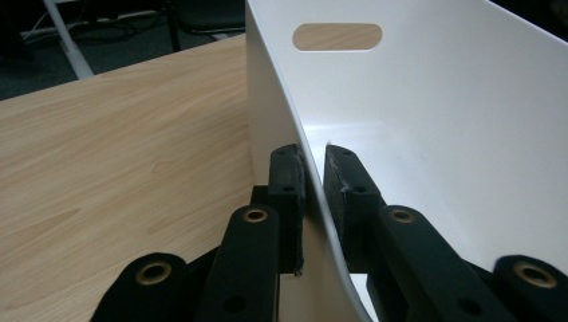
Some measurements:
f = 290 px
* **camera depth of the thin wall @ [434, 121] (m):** 0.280
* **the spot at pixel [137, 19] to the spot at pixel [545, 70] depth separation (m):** 1.624
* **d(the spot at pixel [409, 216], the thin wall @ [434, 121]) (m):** 0.244
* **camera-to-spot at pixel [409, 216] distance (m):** 0.071
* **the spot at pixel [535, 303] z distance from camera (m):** 0.050
